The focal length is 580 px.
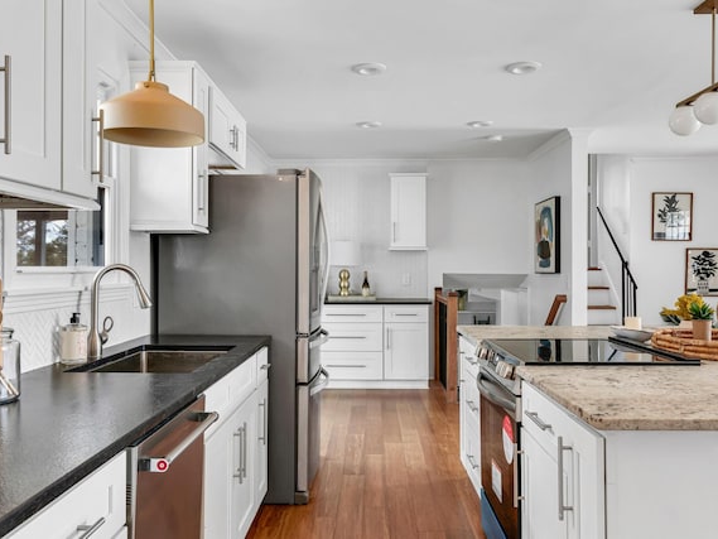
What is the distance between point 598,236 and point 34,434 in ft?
24.2

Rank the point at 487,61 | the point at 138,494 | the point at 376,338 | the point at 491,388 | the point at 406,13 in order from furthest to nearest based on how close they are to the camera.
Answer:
1. the point at 376,338
2. the point at 487,61
3. the point at 406,13
4. the point at 491,388
5. the point at 138,494

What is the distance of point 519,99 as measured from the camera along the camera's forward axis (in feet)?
13.6

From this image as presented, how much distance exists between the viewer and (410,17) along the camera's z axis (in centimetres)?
280

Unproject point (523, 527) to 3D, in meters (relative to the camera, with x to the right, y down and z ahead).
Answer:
(0.58, 0.90, 2.03)

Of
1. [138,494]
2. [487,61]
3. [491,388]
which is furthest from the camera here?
[487,61]

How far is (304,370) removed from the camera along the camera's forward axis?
3.06 m

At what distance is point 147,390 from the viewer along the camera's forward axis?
1.63 m

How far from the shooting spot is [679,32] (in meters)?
2.98

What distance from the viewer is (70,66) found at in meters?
1.62

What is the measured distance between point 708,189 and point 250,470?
20.8ft

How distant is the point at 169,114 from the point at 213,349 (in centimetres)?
127

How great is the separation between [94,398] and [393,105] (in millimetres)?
3348

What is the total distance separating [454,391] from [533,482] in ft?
11.6

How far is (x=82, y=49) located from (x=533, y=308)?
5.45m

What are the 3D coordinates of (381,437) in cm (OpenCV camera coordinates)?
(17, 123, 424)

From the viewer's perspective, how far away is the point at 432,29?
295 cm

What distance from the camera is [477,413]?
2.79 meters

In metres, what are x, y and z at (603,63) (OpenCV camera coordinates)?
(1.46, -1.23, 3.45)

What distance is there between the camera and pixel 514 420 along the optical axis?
6.74 ft

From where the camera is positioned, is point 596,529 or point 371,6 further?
point 371,6

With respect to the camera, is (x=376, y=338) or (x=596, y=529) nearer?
(x=596, y=529)

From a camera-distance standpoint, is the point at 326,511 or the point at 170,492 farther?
the point at 326,511
